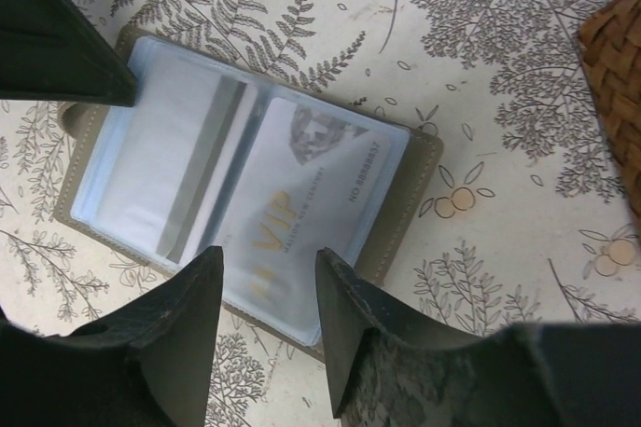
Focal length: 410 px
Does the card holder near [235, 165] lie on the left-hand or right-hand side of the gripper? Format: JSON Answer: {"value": "left"}
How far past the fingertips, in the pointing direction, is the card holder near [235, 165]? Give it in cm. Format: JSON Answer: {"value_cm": 4.6}
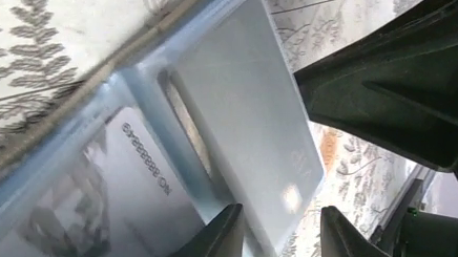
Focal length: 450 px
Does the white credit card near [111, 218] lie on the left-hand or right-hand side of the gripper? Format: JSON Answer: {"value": "left"}
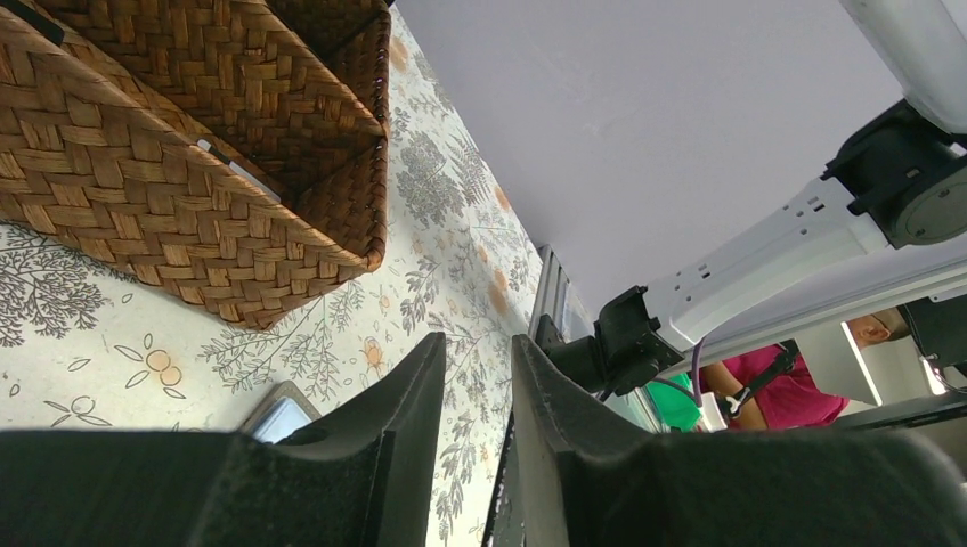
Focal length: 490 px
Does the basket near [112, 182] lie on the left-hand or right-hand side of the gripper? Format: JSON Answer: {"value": "left"}
